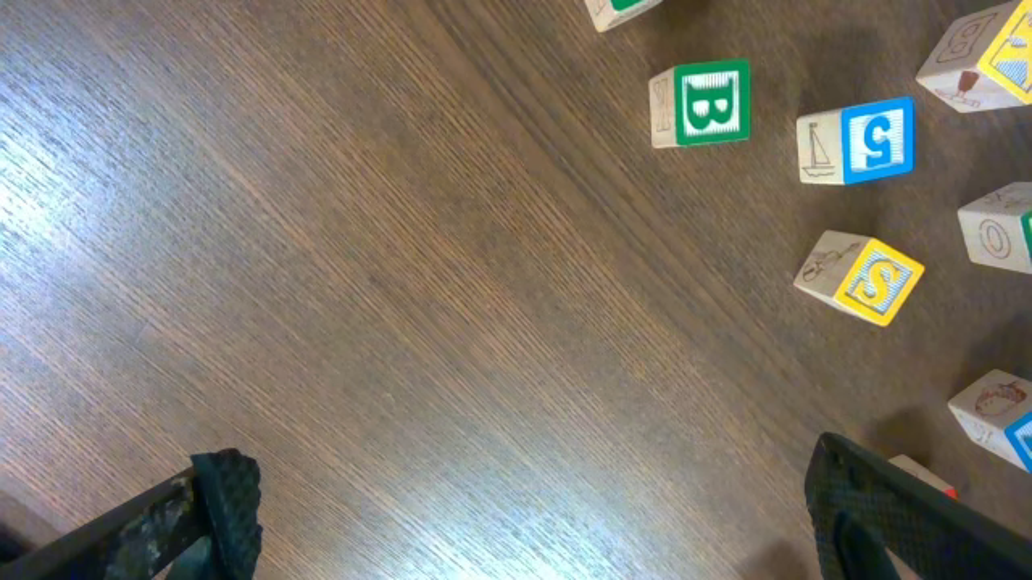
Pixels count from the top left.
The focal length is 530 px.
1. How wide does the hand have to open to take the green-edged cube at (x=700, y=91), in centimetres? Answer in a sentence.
From the image, the width of the green-edged cube at (x=700, y=91) is estimated at 3.7 centimetres.
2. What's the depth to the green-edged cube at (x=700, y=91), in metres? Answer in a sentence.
The green-edged cube at (x=700, y=91) appears at a camera distance of 0.201 metres.
